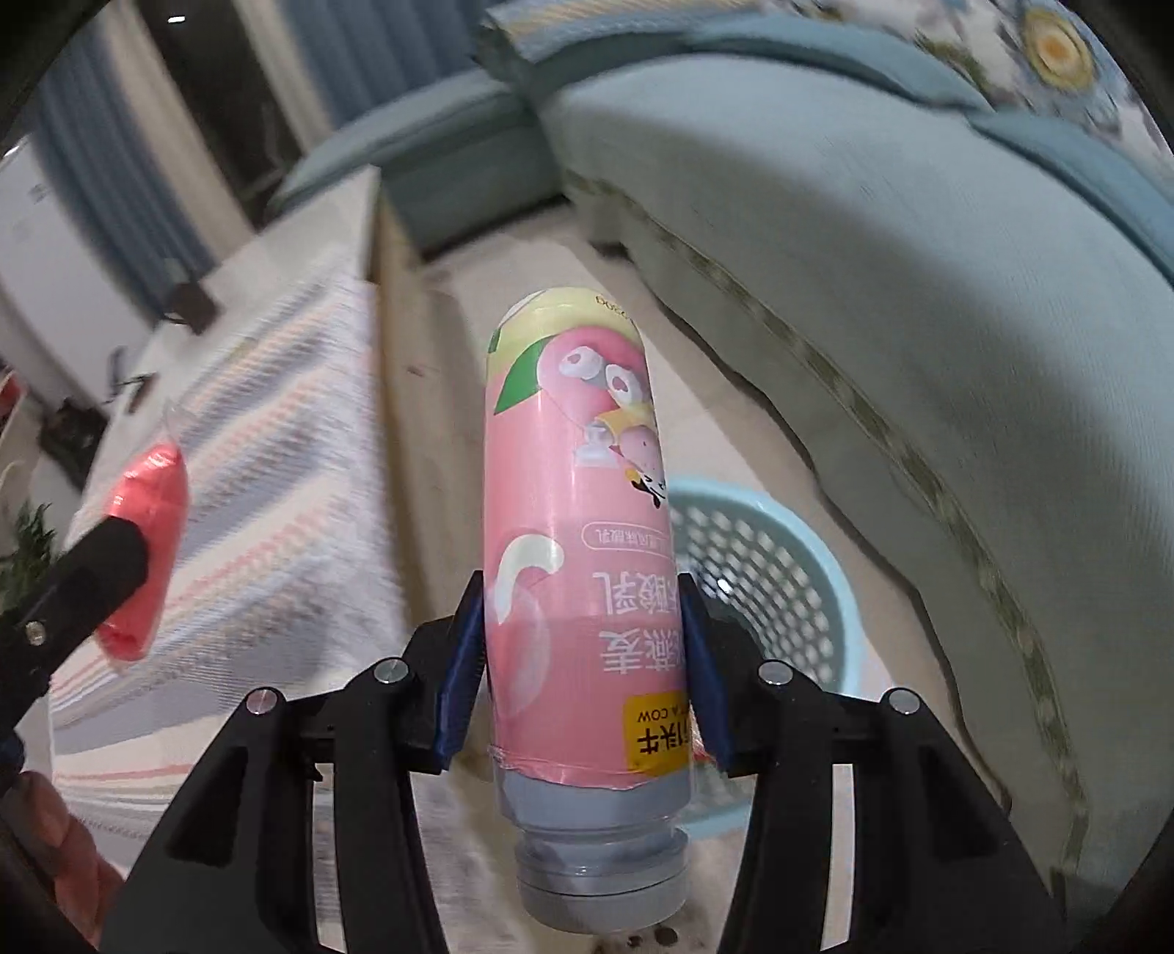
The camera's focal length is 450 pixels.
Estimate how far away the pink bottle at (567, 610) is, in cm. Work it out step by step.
Actual size ≈ 4.4 cm
Endpoints: (485, 617), (677, 603)
Apparent size = √((677 − 485)² + (617 − 603)²) = 193 px
Depth = focal length × actual size / apparent size = 450 × 4.4 / 193 = 10.3 cm
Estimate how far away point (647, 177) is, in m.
0.576
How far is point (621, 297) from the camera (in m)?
0.882
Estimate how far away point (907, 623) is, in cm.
45.4
